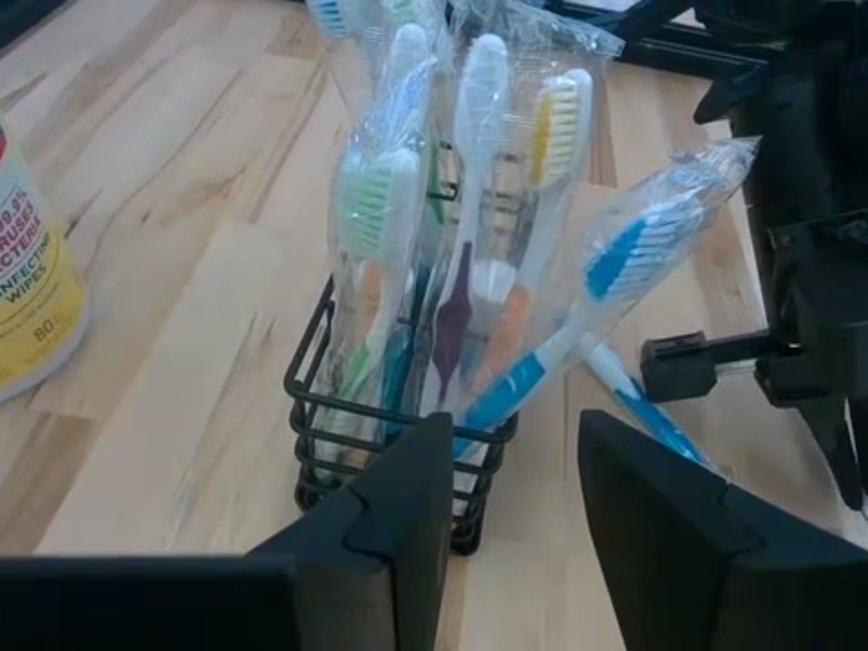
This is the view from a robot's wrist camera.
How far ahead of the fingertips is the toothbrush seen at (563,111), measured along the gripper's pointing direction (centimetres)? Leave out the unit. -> 6.2
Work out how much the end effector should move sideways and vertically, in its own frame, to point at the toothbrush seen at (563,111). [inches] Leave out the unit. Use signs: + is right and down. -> +0.5, -2.2
